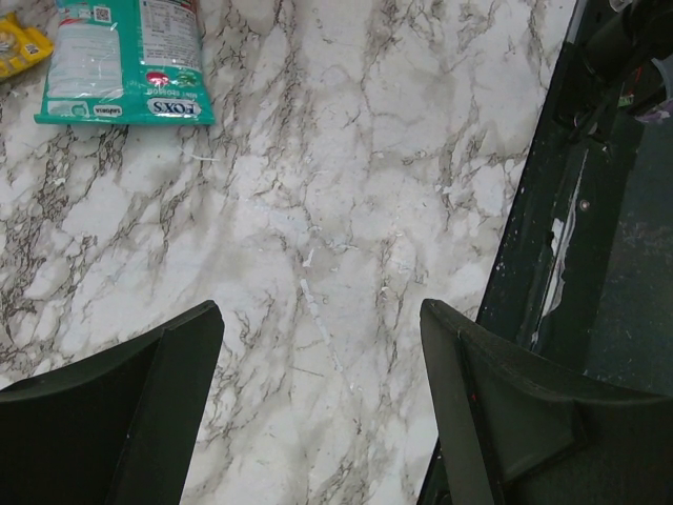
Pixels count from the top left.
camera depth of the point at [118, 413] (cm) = 8
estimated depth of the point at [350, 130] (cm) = 41
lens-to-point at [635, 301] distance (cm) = 45
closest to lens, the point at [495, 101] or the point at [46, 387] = point at [46, 387]
